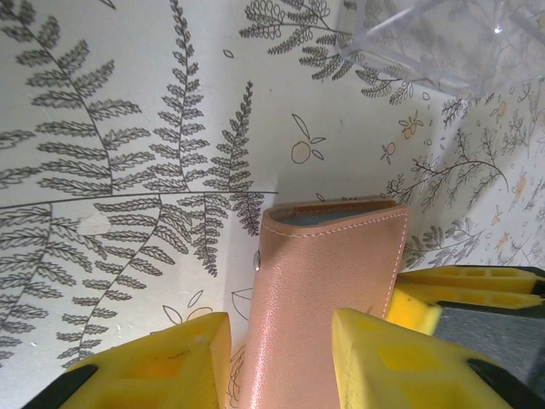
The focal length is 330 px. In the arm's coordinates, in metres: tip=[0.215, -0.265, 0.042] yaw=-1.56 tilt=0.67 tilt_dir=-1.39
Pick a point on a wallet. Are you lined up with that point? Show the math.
Wallet: pixel (329, 255)
Where the gripper would land, going straight down: (230, 283)
Offset right in the image ≈ 0.027 m
Offset up in the image ≈ 0.011 m
Image right, in the arm's axes = (cos(yaw), sin(yaw)) = (cos(-1.56), sin(-1.56)) = (0.011, -1.000)
Image up, in the arm's axes = (-sin(yaw), cos(yaw)) = (1.000, 0.011)
Move = offset right × image right + offset up × image up = 0.027 × (0.011, -1.000) + 0.011 × (1.000, 0.011) = (0.011, -0.027) m
Goal = tip + move = (0.215, -0.265) + (0.011, -0.027) = (0.226, -0.292) m
Distance to move = √(0.011² + (-0.027)²) = 0.029 m
Lined up (within 0.02 m)? 0.029 ≥ 0.02, so no
